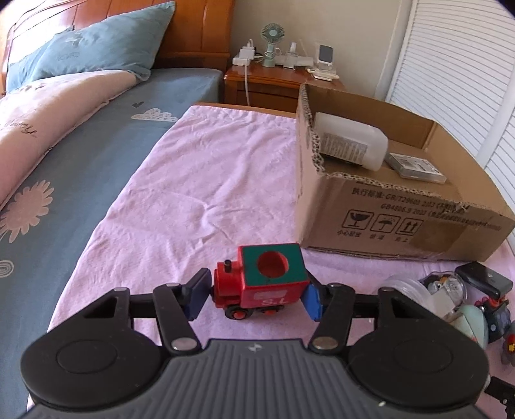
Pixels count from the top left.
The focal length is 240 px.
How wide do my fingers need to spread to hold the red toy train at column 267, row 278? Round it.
roughly 5 cm

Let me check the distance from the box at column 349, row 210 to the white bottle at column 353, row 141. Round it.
roughly 11 cm

